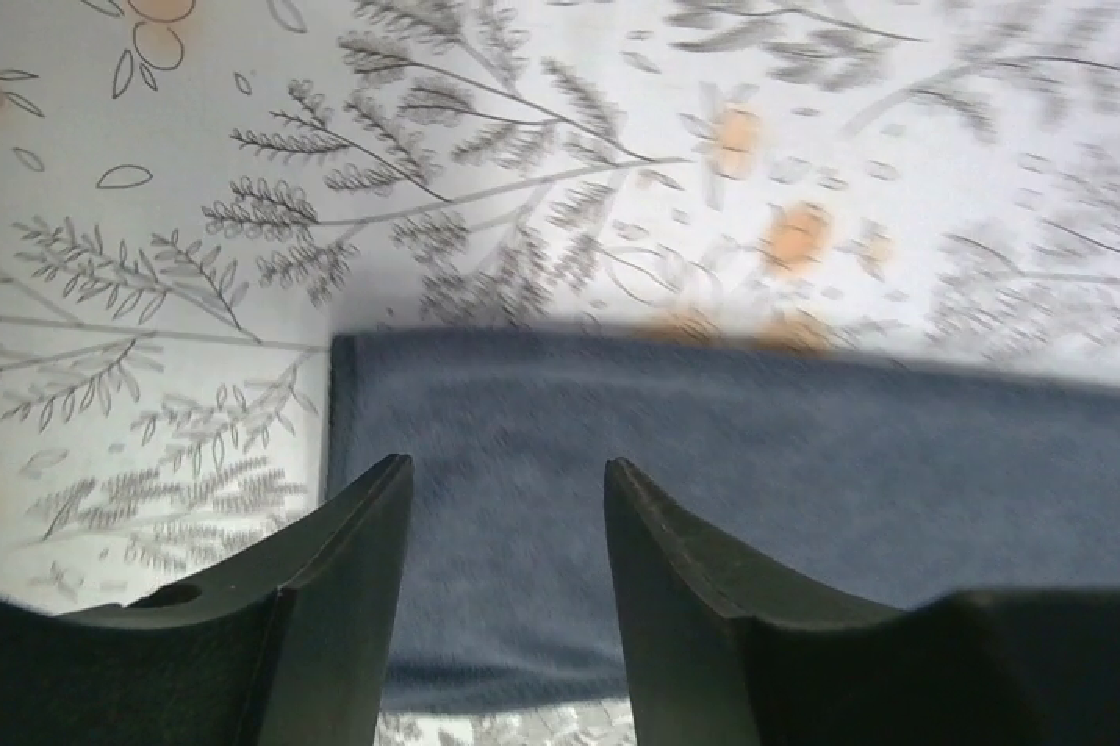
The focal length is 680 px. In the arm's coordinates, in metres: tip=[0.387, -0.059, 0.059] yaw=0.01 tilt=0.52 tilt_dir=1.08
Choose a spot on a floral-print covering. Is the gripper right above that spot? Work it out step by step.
Floral-print covering: at (182, 183)
Spot straight below the gripper: (466, 384)
Error right in the picture ≈ -0.063 m
Error up in the picture ≈ 0.058 m
Picture right, in the arm's axes = (cos(yaw), sin(yaw)) = (cos(0.01), sin(0.01)) = (1.000, 0.010)
Picture up, in the arm's axes = (-sin(yaw), cos(yaw)) = (-0.010, 1.000)
Move = error right × picture right + error up × picture up = -0.063 × (1.000, 0.010) + 0.058 × (-0.010, 1.000) = (-0.064, 0.057) m
Goal = tip + move = (0.387, -0.059) + (-0.064, 0.057) = (0.323, -0.002) m
Distance to move = √((-0.064)² + 0.057²) = 0.086 m
Lined up (within 0.02 m)? 0.086 ≥ 0.02, so no
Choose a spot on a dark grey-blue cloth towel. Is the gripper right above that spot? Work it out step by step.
Dark grey-blue cloth towel: at (918, 484)
Spot straight below the gripper: (466, 384)
Error right in the picture ≈ 0.174 m
Error up in the picture ≈ -0.062 m
Picture right, in the arm's axes = (cos(yaw), sin(yaw)) = (cos(0.01), sin(0.01)) = (1.000, 0.010)
Picture up, in the arm's axes = (-sin(yaw), cos(yaw)) = (-0.010, 1.000)
Move = error right × picture right + error up × picture up = 0.174 × (1.000, 0.010) + (-0.062) × (-0.010, 1.000) = (0.175, -0.060) m
Goal = tip + move = (0.387, -0.059) + (0.175, -0.060) = (0.562, -0.119) m
Distance to move = √(0.175² + (-0.060)²) = 0.185 m
Lined up (within 0.02 m)? 0.185 ≥ 0.02, so no
